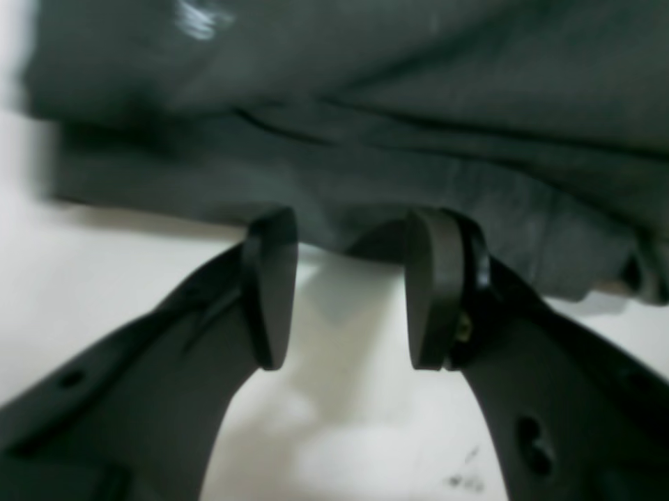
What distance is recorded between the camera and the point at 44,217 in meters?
0.141

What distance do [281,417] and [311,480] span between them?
0.027 metres

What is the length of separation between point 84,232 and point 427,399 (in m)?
0.135

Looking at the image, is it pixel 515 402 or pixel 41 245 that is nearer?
pixel 515 402

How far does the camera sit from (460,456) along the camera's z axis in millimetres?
131

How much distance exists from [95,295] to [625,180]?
0.642ft

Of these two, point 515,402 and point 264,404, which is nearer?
point 515,402

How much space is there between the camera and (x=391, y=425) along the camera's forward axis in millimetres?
133

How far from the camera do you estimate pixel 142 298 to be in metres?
0.140

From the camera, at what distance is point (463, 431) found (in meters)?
0.130

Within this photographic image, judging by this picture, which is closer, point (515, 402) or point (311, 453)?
point (515, 402)

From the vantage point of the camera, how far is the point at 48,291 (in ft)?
0.470

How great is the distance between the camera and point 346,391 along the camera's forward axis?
0.134 meters

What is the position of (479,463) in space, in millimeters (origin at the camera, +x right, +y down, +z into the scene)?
(52, 76, 131)

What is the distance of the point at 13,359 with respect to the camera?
5.79 inches

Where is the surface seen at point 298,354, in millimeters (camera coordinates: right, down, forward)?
(-12, 37, 135)

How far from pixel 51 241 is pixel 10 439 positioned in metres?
0.113

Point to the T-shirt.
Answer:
[394, 104]
